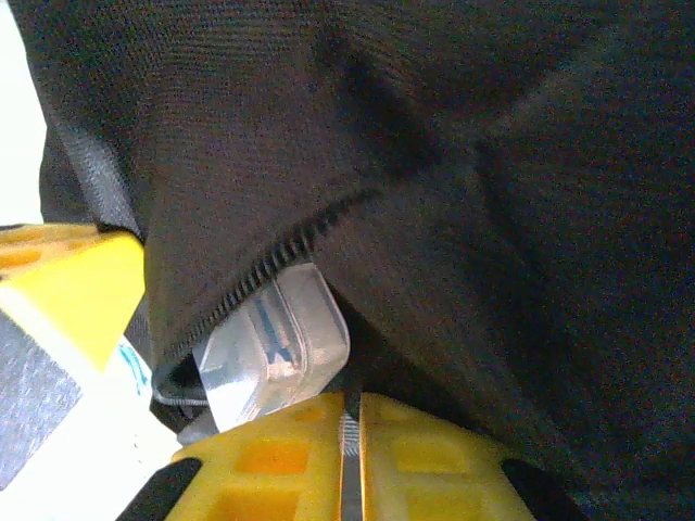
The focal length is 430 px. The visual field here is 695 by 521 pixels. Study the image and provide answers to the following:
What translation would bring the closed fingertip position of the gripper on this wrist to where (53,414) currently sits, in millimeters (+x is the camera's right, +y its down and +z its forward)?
(-74, 5, 12)

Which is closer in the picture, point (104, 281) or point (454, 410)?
point (454, 410)

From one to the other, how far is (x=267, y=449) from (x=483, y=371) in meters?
0.038

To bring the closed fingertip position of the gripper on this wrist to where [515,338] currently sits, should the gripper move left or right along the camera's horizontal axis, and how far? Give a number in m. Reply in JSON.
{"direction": "right", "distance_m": 0.025}

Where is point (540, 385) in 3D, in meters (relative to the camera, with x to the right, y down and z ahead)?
(0.031, 0.020, 0.066)

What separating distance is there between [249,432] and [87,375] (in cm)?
6.0

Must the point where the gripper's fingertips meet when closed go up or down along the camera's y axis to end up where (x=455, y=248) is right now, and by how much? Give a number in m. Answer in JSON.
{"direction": "up", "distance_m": 0.036}

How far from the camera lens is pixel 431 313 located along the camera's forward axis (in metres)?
0.067

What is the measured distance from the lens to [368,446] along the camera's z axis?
0.068m

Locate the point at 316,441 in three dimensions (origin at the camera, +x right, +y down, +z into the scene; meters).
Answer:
(-0.005, 0.030, 0.069)

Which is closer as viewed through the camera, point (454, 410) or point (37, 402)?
point (454, 410)

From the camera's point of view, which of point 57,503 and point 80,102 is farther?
point 57,503

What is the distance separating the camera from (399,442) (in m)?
0.070

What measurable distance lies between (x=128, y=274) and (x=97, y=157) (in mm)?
32

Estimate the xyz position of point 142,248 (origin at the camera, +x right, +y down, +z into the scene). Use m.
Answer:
(-0.059, -0.003, 0.124)

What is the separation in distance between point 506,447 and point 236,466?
43 mm

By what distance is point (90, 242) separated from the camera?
11.2 cm

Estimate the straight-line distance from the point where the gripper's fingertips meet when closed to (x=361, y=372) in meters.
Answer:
0.011

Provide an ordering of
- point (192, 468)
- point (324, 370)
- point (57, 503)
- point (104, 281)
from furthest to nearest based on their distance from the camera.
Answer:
point (57, 503) > point (104, 281) > point (324, 370) > point (192, 468)

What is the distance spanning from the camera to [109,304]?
4.41 inches

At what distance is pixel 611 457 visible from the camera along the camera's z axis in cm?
6.7

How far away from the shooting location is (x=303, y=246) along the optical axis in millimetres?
75

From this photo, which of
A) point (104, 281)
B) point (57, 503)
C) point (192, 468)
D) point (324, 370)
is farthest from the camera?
point (57, 503)

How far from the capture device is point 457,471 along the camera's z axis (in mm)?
63

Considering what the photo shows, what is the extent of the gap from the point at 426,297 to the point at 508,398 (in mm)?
21

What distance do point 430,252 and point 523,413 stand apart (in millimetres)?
30

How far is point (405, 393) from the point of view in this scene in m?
0.085
